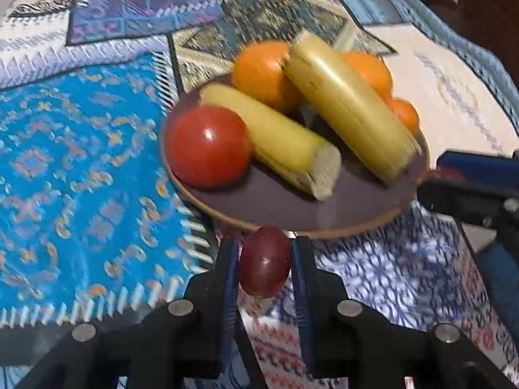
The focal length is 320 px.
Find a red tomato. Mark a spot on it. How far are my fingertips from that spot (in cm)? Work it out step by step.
Where the fingertips would meet: at (267, 249), depth ≈ 13.1 cm
Red tomato: at (209, 148), depth ≈ 17.2 cm
Forward = object depth - fingertip depth = 17.2 - 13.1 = 4.1 cm
Right of the fingertips ≈ -3.1 cm
Down from the fingertips ≈ -4.4 cm
Distance = √(forward² + right² + down²) = √(4.1² + (-3.1)² + (-4.4)²) = 6.8 cm
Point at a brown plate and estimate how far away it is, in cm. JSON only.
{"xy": [360, 204], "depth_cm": 19.1}
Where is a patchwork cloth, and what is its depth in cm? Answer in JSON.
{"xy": [32, 214], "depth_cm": 17.8}
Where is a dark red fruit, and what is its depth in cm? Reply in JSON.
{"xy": [267, 254], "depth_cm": 11.8}
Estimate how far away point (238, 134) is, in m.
0.182
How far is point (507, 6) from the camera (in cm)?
136.2
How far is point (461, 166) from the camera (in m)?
0.145
